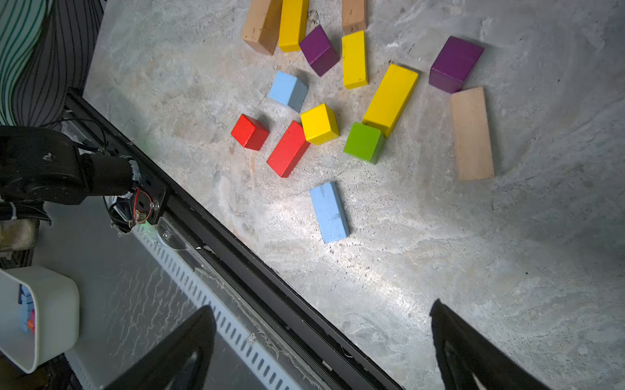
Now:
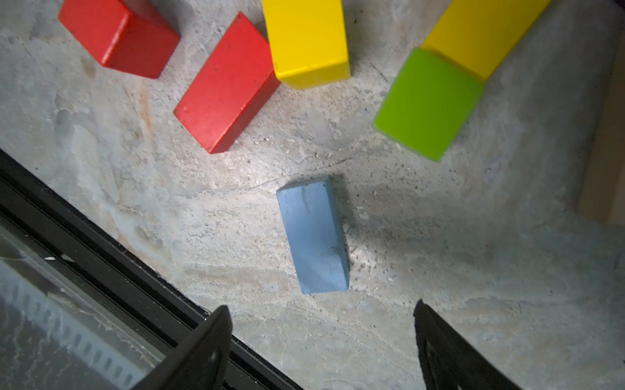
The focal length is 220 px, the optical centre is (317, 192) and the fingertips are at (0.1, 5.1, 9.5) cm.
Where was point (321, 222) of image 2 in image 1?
[330, 201]
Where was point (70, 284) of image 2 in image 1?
[206, 263]
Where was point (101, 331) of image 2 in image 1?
[218, 289]
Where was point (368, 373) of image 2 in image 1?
[369, 305]
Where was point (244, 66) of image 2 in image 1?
[294, 139]
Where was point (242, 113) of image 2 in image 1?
[293, 158]
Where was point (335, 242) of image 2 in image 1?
[337, 211]
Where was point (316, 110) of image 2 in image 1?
[326, 152]
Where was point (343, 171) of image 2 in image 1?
[341, 178]
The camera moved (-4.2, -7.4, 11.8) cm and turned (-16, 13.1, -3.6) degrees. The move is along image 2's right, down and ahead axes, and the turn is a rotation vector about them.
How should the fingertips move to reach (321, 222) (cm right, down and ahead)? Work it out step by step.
In image 1: (330, 201)
Lens distortion: small
Without the rotation = (330, 201) rotated by (16, -13.1, 3.6) degrees = (280, 137)
Shift in y = 137 - 222 = -85 px
Pixels from centre = 137 - 192 = -55 px
Depth = (focal length · move down - pixels from centre · move ahead) / shift = (220 · (-7.4) - (-55) · 11.8) / (-85) = (-1628 - (-649)) / (-85) = -979 / (-85) = 11.5 cm
Right of the camera ≈ 0.2 cm
Down from the camera ≈ 1.4 cm
Offset = (right, down, depth) - fingertips = (0.2, 1.4, 11.5) - (0.1, 5.1, 9.5) = (0.1, -3.7, 2.0) cm
Between the fingers? no
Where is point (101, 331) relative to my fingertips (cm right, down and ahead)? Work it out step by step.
In image 1: (218, 289)
Lens distortion: small
Without the rotation = (218, 289) rotated by (16, -13.1, 3.6) degrees = (156, 222)
Shift in y = 222 - 331 = -109 px
Pixels from centre = 222 - 192 = 30 px
Depth = (focal length · move down - pixels from centre · move ahead) / shift = (220 · (-7.4) - 30 · 11.8) / (-109) = (-1628 - 354) / (-109) = -1982 / (-109) = 18.2 cm
Right of the camera ≈ -17.9 cm
Down from the camera ≈ 10.8 cm
Offset = (right, down, depth) - fingertips = (-17.9, 10.8, 18.2) - (0.1, 5.1, 9.5) = (-18.0, 5.7, 8.7) cm
Between the fingers? no
